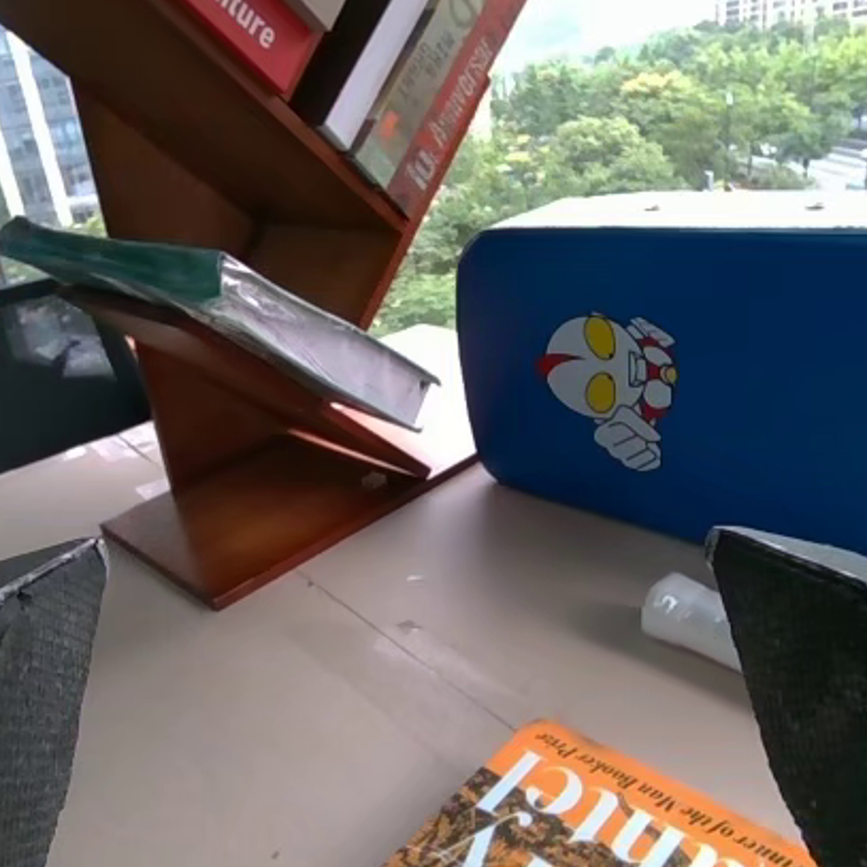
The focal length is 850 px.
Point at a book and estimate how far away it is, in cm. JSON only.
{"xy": [275, 320], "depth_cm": 38.5}
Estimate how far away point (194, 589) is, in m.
0.488
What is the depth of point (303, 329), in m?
0.395
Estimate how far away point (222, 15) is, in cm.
40.5
